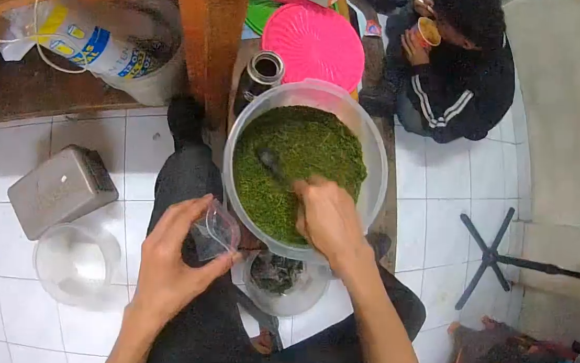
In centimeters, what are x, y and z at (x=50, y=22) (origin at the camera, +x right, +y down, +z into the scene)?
(-38.2, -28.2, 38.2)

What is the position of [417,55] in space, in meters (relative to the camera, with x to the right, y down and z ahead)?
(0.455, -0.432, 0.995)

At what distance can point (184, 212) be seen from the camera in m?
0.34

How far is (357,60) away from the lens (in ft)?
2.35

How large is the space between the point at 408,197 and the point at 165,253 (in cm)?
118.6

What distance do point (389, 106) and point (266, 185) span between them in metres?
0.91

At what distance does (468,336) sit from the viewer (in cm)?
142.5

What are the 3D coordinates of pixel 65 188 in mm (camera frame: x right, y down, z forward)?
(-623, 9, 747)

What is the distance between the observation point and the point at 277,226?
47.6cm

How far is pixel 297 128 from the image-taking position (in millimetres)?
543

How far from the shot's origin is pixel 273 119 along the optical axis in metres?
0.53

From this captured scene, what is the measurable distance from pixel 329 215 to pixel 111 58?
1.775 feet

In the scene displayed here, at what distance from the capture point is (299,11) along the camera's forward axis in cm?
67.3

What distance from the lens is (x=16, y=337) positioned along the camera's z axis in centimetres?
79.1

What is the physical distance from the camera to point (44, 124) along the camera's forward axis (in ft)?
2.96
